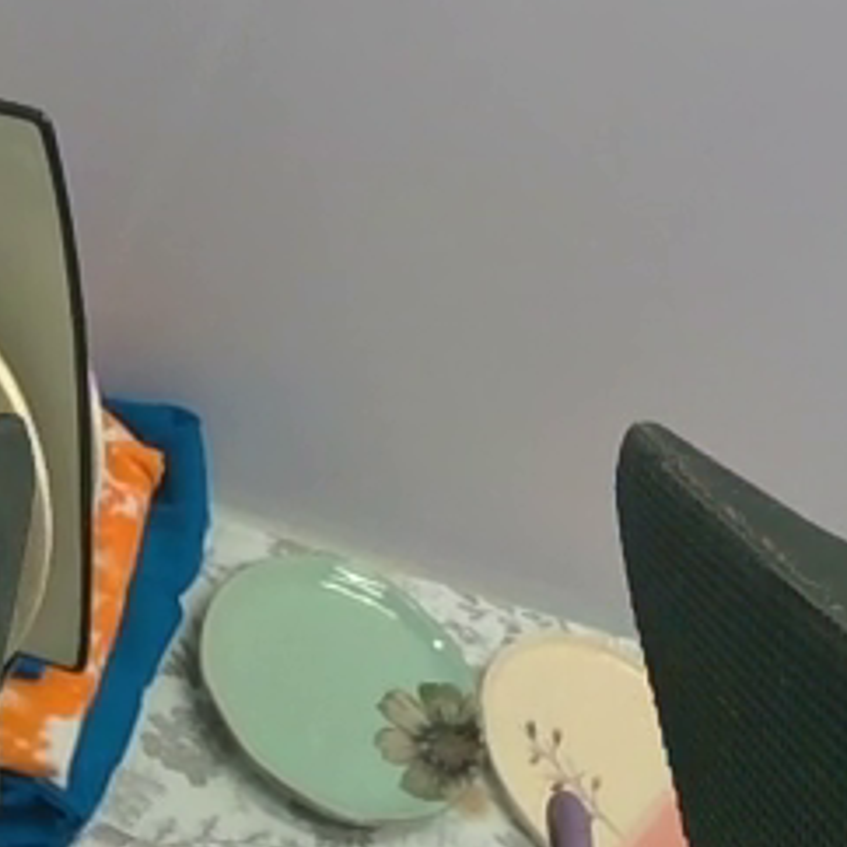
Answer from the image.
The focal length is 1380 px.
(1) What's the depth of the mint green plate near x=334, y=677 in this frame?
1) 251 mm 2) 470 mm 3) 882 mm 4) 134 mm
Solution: 3
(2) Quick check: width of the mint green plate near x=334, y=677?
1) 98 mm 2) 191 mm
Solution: 2
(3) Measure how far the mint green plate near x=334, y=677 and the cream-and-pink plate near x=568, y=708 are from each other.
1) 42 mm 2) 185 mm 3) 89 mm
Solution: 2
